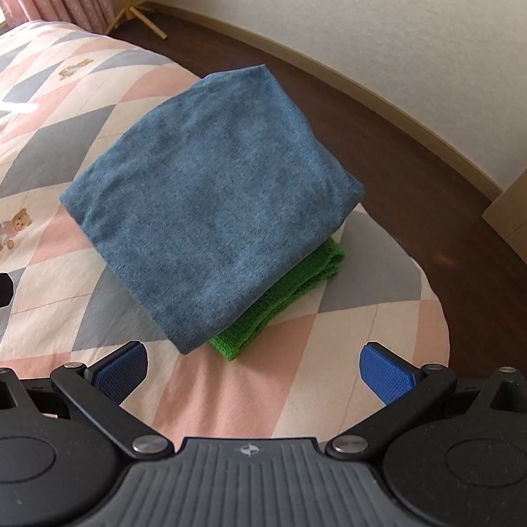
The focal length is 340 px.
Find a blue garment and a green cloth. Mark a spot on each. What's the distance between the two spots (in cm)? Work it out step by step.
Blue garment: at (220, 190), depth ≈ 30.5 cm
Green cloth: at (320, 265), depth ≈ 32.0 cm
Offset across the image ≈ 11.8 cm
Depth offset = 32.0 - 30.5 = 1.5 cm
Straight-line distance = sqrt(offset across the image^2 + depth offset^2) = sqrt(11.8^2 + 1.5^2) = 11.9 cm
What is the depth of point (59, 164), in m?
0.41
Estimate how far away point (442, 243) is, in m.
0.95
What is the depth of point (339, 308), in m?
0.33
